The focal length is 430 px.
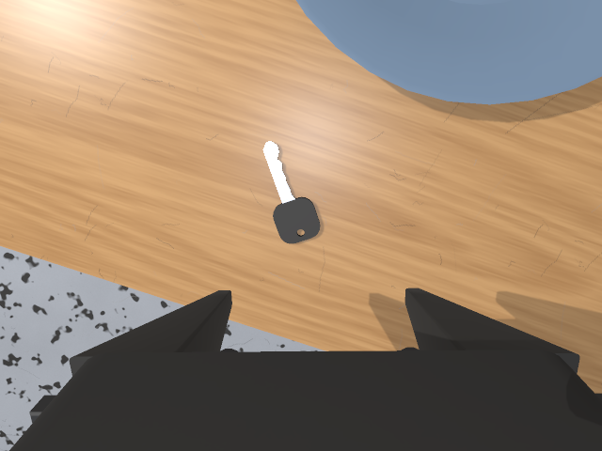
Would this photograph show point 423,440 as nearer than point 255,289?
Yes

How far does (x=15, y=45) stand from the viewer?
0.207 meters

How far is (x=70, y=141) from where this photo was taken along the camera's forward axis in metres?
0.217

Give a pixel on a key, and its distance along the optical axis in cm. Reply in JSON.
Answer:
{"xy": [291, 206], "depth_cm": 21.7}

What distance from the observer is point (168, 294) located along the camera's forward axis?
0.768 ft

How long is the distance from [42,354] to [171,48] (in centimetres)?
18.8

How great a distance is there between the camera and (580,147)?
20.8cm

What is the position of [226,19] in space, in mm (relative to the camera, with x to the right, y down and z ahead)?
(-35, -97, 200)

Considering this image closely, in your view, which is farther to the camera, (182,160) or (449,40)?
(182,160)

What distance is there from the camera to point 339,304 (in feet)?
0.760

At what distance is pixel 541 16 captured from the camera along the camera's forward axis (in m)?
0.187

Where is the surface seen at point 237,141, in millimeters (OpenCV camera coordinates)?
(-32, -42, 213)

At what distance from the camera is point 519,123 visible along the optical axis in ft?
0.676

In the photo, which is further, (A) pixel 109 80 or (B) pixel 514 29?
(A) pixel 109 80

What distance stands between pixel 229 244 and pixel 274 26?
4.32 inches

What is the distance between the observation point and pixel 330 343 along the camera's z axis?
237 millimetres

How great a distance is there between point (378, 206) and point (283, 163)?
0.053 m

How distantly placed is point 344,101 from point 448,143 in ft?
0.180
